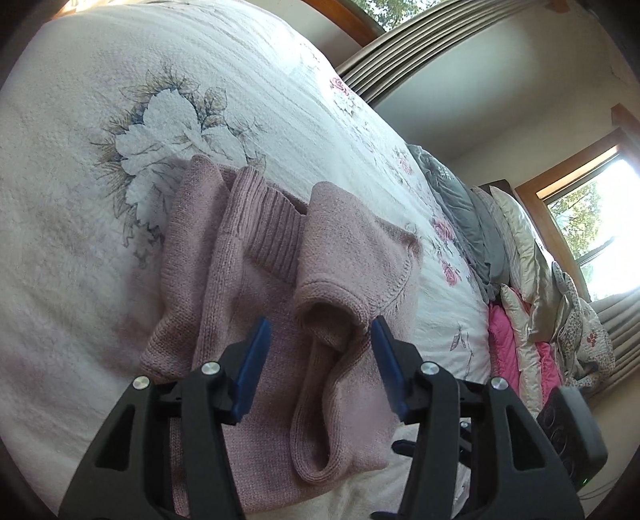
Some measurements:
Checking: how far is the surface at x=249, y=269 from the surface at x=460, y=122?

My estimate is 211 cm.

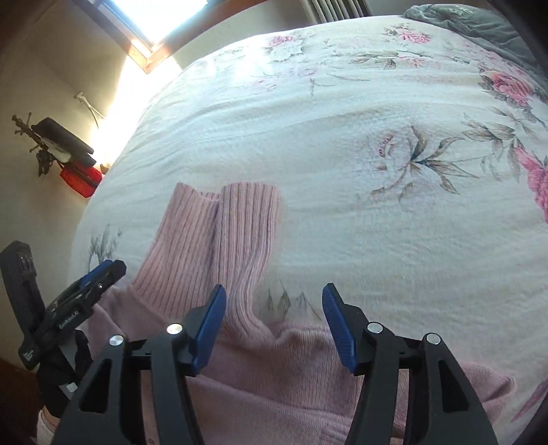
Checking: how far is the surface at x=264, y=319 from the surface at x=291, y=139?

My estimate is 19 cm.

